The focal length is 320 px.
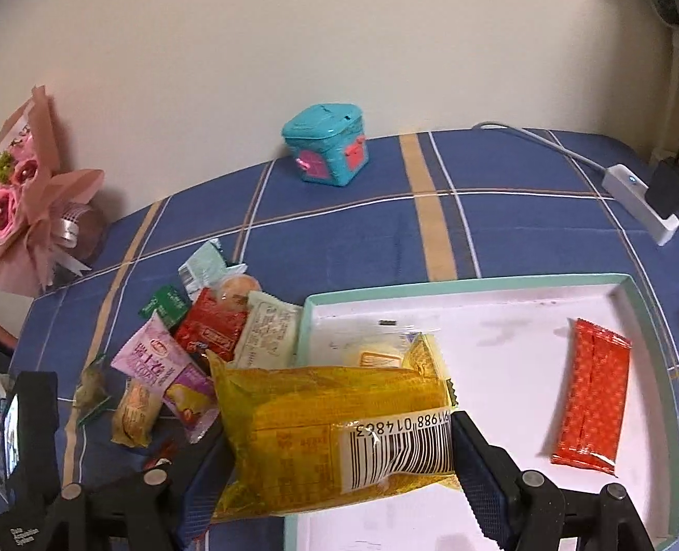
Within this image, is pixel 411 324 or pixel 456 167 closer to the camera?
pixel 411 324

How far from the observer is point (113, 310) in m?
0.360

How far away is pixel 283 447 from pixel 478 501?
0.061 meters

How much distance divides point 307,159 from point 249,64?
17.6 cm

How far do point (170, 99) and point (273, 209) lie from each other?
257mm

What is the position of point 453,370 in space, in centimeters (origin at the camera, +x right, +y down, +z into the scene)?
(8.4, 6.8, 21.6)

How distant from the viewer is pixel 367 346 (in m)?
0.190

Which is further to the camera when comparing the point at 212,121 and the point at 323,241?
the point at 212,121

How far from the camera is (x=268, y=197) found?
404mm

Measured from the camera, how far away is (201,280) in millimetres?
304

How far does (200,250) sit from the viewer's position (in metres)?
0.334

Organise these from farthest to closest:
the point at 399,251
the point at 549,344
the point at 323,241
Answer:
the point at 323,241
the point at 399,251
the point at 549,344

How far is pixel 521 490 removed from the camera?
5.7cm

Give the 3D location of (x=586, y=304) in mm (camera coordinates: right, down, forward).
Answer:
(217, 15, 218)

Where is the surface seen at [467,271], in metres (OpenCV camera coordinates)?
(0.113, -0.006, 0.267)

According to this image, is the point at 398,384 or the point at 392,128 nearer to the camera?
the point at 398,384

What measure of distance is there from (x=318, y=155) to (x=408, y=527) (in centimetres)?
36.5

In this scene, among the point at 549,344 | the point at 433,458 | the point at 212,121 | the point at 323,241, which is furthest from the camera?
the point at 212,121

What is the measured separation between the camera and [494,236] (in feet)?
0.926

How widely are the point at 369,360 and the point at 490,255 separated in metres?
0.164

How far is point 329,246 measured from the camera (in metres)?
0.321

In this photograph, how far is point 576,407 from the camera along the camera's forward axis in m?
0.165

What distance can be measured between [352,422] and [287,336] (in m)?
0.162
